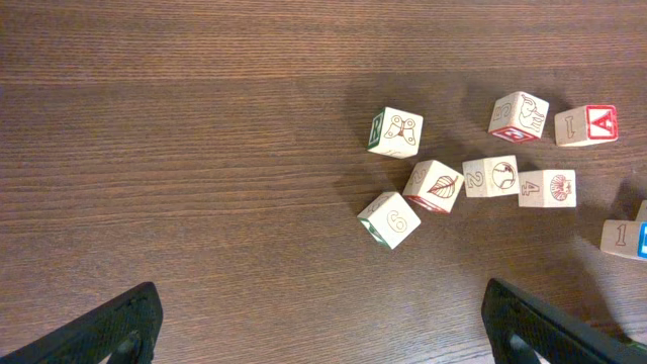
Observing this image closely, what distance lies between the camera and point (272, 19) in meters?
0.263

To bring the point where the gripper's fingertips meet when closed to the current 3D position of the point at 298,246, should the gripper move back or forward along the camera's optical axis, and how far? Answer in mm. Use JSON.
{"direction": "forward", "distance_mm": 161}

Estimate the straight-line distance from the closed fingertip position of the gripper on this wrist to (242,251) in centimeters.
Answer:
16.7

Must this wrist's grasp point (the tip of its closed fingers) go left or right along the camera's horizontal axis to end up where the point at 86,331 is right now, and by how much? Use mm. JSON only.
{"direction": "left", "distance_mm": 48}

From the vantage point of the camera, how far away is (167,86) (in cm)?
24.7

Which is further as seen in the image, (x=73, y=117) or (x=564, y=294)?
(x=564, y=294)

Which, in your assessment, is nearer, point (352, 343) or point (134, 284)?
point (134, 284)

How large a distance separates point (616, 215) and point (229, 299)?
359 mm

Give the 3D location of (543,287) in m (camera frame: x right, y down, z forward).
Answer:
(0.196, 0.094, 0.292)

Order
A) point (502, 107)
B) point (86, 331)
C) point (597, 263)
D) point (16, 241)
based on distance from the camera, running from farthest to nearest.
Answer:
point (597, 263) → point (502, 107) → point (16, 241) → point (86, 331)

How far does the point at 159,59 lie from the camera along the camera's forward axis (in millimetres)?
247

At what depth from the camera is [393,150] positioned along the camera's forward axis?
244mm

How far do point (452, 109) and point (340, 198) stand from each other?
12.7 centimetres

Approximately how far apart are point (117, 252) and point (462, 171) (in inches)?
10.99

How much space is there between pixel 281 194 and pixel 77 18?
19.8 cm

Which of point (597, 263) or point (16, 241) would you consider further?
point (597, 263)

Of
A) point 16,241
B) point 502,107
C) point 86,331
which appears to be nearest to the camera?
point 86,331

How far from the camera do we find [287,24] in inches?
10.44

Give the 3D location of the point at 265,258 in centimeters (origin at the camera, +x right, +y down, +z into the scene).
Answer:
(-4.5, 5.8, 25.2)

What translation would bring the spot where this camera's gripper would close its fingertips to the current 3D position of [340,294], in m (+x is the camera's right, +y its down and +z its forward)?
(0.013, 0.055, 0.165)

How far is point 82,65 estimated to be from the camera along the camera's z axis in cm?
23.7

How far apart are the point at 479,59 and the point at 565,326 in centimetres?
28.0

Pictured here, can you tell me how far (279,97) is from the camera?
0.261 m

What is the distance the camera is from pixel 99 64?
239 mm

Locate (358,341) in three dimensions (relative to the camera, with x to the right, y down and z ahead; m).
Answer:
(0.027, 0.126, 0.260)

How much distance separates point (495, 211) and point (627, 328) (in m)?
0.173

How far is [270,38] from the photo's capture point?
0.262m
